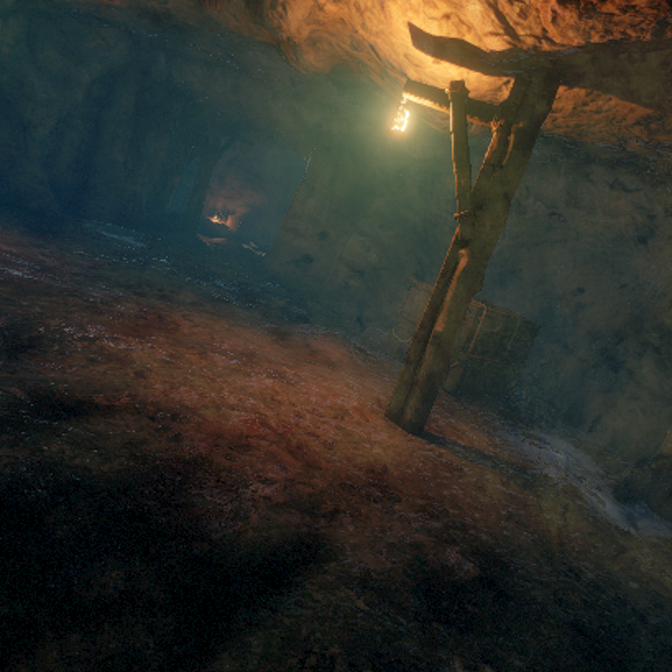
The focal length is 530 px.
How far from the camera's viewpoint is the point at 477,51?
619 centimetres

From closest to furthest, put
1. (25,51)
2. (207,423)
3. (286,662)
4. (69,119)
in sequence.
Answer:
1. (286,662)
2. (207,423)
3. (25,51)
4. (69,119)

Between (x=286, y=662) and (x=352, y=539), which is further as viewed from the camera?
(x=352, y=539)

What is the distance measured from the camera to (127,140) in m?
15.6

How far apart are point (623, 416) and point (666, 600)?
235 inches

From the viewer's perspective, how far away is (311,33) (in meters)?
7.99

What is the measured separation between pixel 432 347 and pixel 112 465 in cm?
410

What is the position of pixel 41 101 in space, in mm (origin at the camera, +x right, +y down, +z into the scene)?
(-7480, -5992, 13459)

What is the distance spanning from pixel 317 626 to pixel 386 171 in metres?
13.3

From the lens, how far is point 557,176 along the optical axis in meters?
11.7

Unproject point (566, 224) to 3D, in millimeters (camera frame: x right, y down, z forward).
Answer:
(5504, -2676, 12436)

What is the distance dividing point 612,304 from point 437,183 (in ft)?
18.2

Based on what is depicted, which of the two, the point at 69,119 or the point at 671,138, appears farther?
the point at 69,119

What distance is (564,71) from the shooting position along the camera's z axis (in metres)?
6.09

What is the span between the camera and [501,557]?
14.6ft

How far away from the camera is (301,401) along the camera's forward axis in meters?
6.49

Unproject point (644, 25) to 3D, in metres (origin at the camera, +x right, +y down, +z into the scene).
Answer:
(2.83, -2.84, 4.73)

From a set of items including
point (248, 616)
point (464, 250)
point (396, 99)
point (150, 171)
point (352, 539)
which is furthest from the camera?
point (150, 171)

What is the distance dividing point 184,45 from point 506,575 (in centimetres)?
1411

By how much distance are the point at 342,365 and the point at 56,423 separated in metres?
5.36

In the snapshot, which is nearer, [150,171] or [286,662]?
[286,662]

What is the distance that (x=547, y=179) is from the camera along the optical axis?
12.0m

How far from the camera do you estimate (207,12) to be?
346 inches
